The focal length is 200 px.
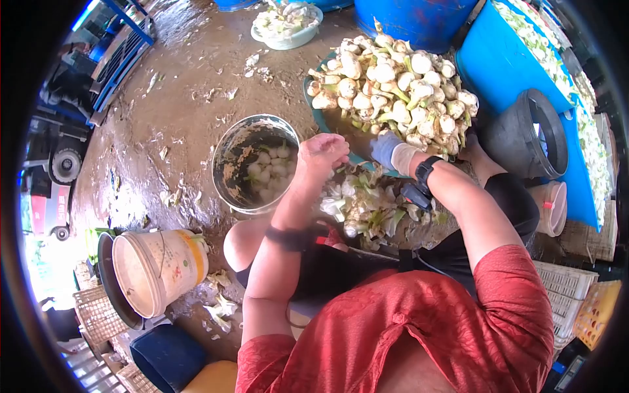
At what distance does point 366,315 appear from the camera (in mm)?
231

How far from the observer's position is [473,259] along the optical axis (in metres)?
0.213

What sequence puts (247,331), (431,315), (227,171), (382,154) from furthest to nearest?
(227,171)
(382,154)
(247,331)
(431,315)

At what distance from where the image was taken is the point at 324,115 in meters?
0.558

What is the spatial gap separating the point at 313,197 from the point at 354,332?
0.654 ft

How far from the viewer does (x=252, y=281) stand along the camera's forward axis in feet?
0.947

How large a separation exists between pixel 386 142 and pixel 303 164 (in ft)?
0.854

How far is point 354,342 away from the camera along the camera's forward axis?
0.193 metres

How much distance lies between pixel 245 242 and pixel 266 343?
18.4 cm

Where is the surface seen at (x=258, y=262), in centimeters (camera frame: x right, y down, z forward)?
(-11.0, 10.0, 29.4)

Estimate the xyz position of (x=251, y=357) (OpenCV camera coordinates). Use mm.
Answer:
(-97, 201, 181)

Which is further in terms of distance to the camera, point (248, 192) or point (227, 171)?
point (248, 192)

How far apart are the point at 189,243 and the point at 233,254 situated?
1.435 feet

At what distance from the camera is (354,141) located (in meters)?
0.552

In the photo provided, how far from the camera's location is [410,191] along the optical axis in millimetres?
367

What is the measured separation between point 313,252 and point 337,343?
303 mm

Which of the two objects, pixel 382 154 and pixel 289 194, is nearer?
pixel 289 194

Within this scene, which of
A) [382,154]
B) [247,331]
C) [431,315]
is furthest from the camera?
[382,154]

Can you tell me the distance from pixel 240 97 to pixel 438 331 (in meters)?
0.968

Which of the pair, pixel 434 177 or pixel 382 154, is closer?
pixel 434 177

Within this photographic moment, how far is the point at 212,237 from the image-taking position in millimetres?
700

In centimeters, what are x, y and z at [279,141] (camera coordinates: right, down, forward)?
(-17.0, -20.3, 66.8)

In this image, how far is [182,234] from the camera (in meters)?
0.604
